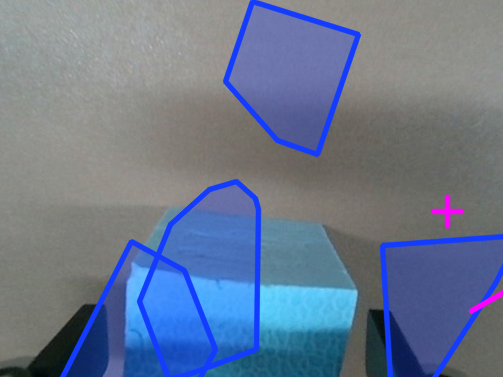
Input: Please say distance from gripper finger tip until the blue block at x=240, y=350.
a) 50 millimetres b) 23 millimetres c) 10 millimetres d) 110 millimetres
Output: a
